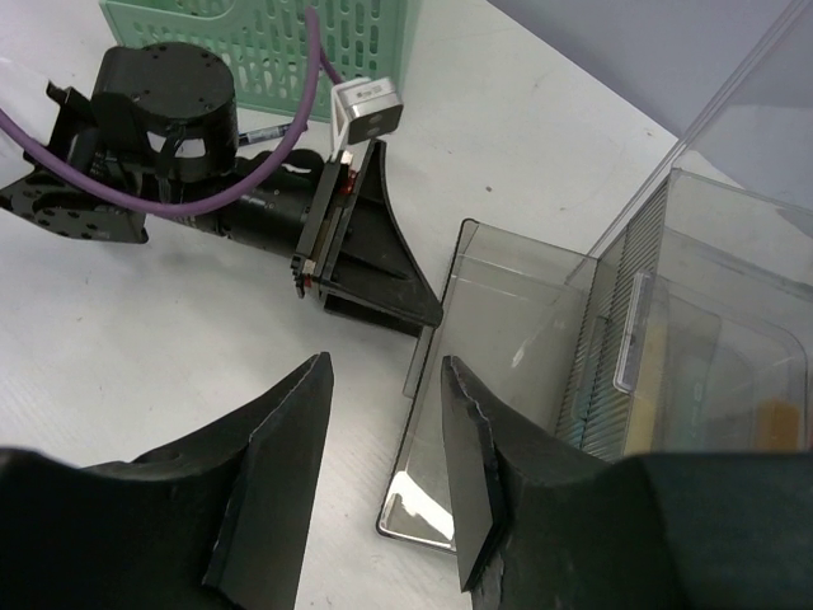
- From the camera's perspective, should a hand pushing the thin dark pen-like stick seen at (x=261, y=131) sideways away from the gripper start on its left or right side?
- right
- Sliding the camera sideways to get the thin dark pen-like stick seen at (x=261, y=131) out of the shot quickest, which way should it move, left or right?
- right
